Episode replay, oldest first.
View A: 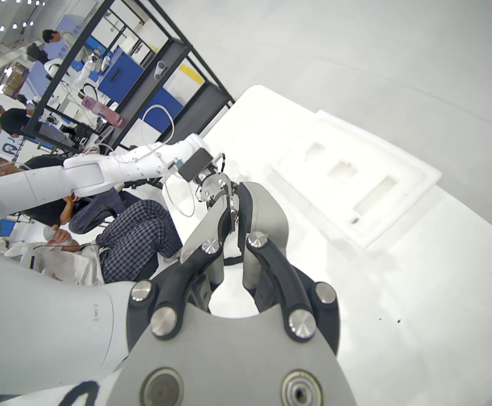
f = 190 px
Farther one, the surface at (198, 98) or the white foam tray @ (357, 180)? surface at (198, 98)
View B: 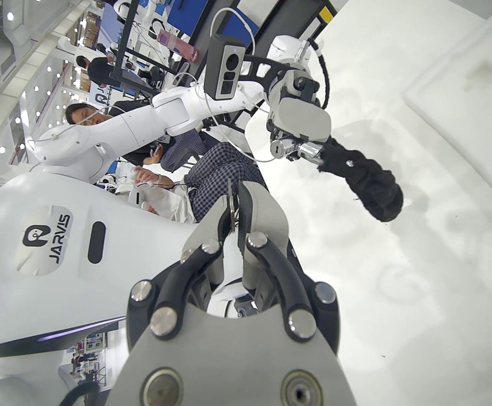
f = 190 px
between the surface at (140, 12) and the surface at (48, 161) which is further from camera surface at (140, 12)
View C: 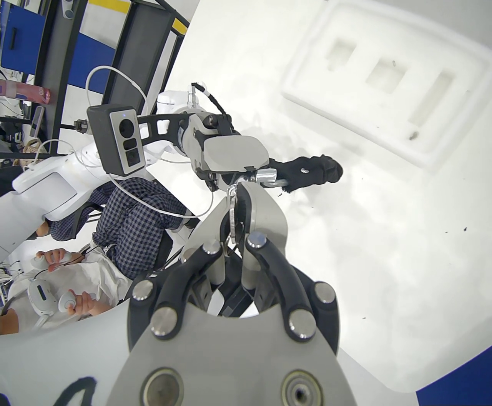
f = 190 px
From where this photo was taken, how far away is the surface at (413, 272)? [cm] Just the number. 33.4
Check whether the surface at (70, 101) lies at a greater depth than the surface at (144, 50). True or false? true
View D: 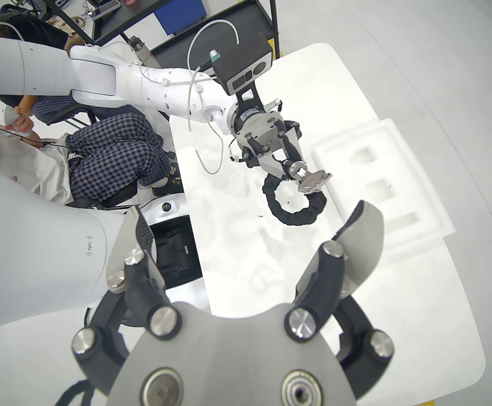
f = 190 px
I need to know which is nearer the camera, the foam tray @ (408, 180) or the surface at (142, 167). foam tray @ (408, 180)
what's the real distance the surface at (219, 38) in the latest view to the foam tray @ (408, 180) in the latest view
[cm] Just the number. 116.0
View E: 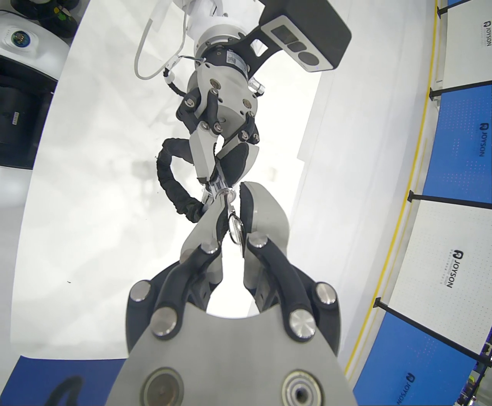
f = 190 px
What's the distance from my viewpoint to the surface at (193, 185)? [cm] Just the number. 46.0
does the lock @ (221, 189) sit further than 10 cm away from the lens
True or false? true
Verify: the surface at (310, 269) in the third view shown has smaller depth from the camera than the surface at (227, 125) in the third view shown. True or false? false
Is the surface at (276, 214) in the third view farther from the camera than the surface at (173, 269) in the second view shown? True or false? true
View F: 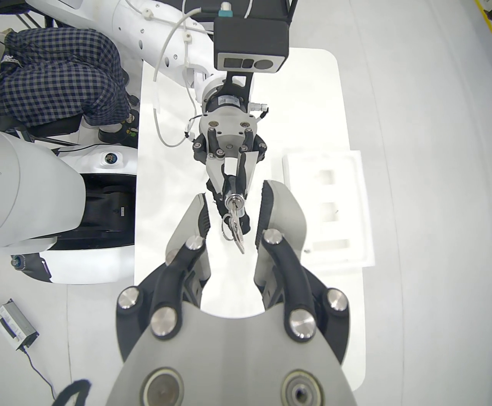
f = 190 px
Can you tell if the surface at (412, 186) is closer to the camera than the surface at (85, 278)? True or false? false
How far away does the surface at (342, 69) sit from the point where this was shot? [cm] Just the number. 126.9
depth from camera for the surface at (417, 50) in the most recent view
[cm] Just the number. 132.9
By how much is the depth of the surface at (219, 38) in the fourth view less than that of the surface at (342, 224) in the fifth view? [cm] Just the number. 74.8
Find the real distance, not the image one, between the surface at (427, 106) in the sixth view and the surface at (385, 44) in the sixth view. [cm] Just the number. 59.3
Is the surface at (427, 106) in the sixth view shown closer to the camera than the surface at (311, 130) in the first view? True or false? false
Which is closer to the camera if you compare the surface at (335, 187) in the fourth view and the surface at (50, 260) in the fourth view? surface at (50, 260) in the fourth view
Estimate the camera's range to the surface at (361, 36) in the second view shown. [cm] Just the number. 43.5
